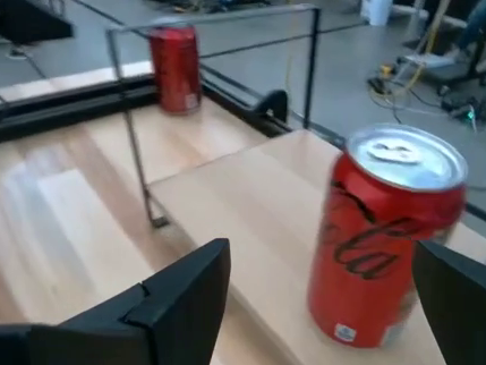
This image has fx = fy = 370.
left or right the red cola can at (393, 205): right
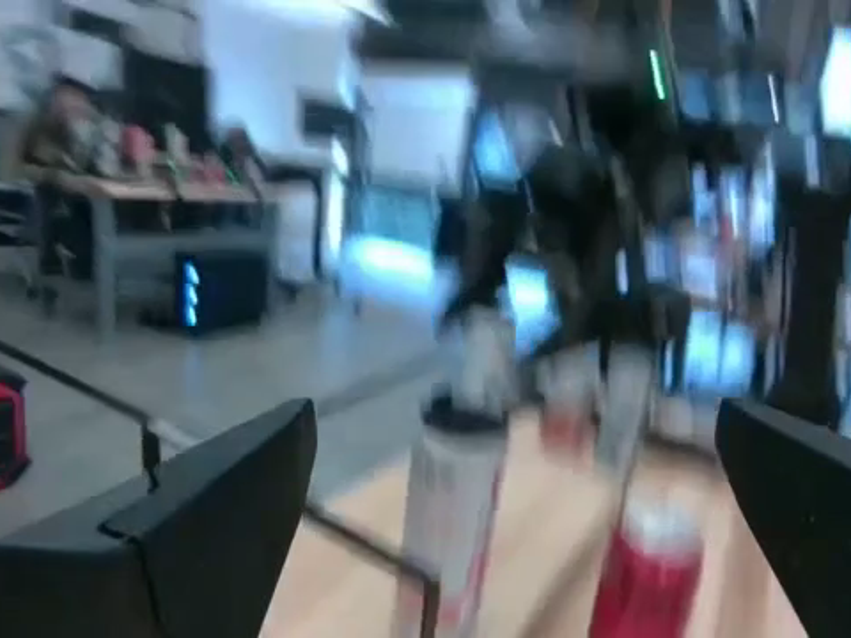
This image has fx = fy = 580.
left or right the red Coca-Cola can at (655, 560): right
